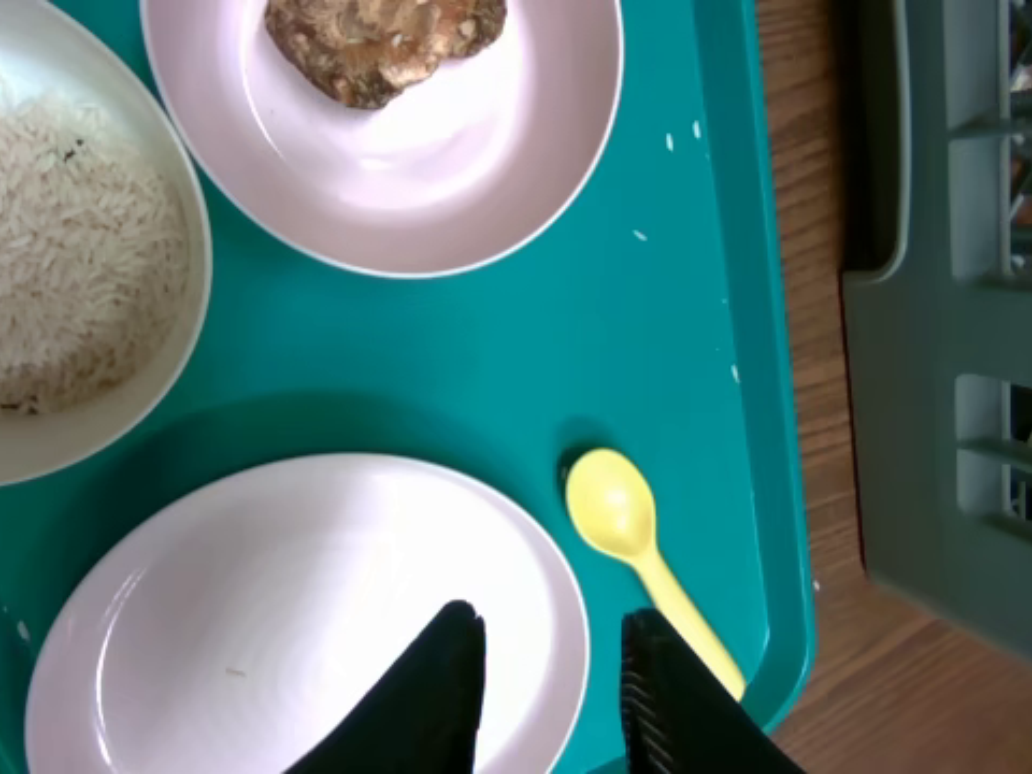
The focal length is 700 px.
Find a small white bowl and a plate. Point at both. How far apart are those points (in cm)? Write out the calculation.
Small white bowl: pixel (411, 190), depth ≈ 22.3 cm
Plate: pixel (248, 611), depth ≈ 24.3 cm
Difference across the image ≈ 15.4 cm
Depth difference = 24.3 − 22.3 = 2.0 cm
Distance = √(difference across the image² + depth difference²) = √(15.4² + 2.0²) = 15.5 cm
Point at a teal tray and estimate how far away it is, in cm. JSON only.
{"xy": [512, 364], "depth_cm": 25.6}
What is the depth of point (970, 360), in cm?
25.3
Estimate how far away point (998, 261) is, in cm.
23.9
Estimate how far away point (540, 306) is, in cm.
25.4
